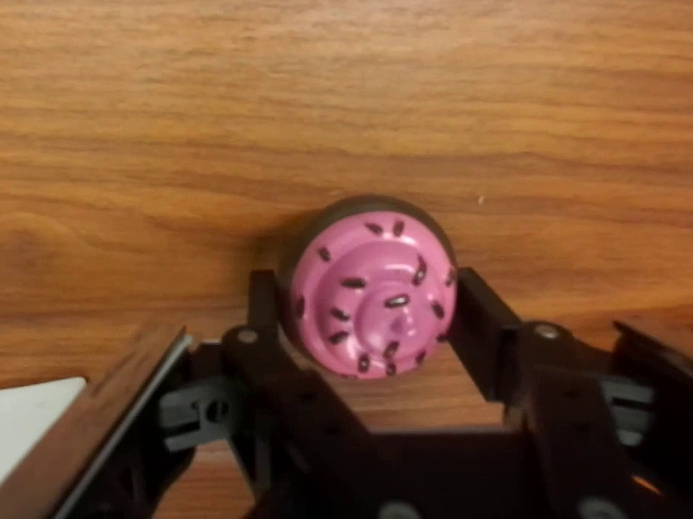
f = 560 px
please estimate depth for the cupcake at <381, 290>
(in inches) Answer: 5.6 inches
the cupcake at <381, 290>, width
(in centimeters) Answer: 4.6 centimeters
